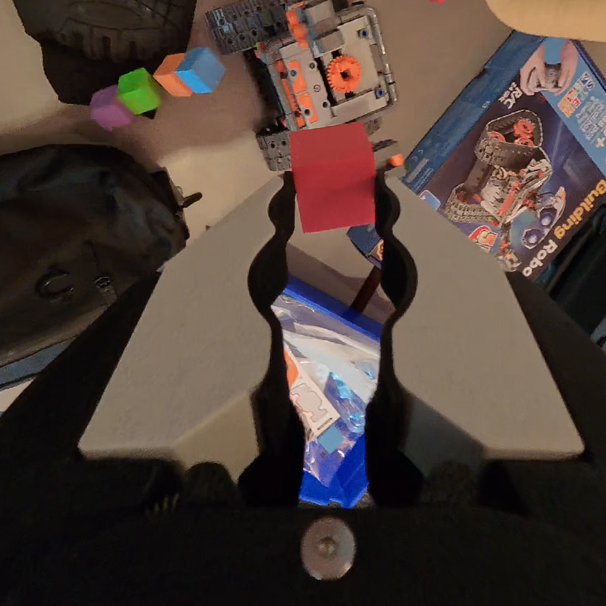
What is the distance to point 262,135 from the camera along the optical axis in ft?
1.422

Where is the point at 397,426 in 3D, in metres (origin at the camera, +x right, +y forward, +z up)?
(0.016, 0.078, -0.018)

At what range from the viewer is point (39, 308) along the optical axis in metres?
0.441

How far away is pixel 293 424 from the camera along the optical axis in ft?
1.681

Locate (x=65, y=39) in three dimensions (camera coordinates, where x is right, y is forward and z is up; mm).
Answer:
(-194, 373, 221)

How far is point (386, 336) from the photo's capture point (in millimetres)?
81

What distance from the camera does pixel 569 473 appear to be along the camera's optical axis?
0.206ft

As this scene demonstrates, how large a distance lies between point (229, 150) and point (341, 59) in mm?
168

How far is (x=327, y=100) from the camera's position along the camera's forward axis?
35.5 cm

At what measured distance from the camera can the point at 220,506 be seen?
6.0 cm

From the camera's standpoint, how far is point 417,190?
1.581ft

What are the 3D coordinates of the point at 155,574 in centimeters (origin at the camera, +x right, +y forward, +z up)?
(-1.4, 5.4, -2.6)

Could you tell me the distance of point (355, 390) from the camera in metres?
0.541
